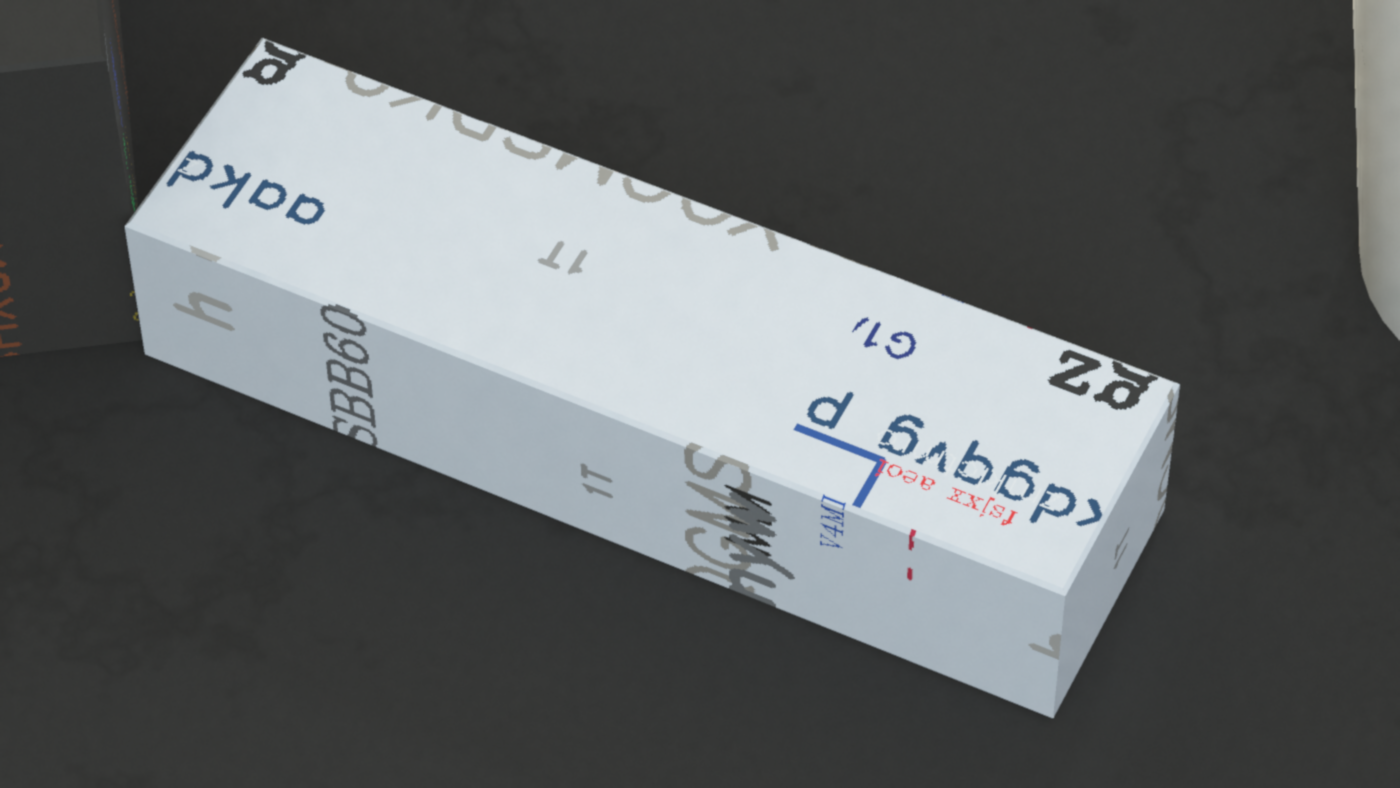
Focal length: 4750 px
Work out how far the box at pixel (656,372) is from the spot at pixel (864,574). I need it in centimeters. Just the number. Answer: 4.8
Could you estimate how far the box at pixel (656,372) is from the camera (centimeters)? Just the number. Answer: 79.5
what depth is the spot at pixel (864,574) at
I need it in centimeters. Just the number. Answer: 79.0
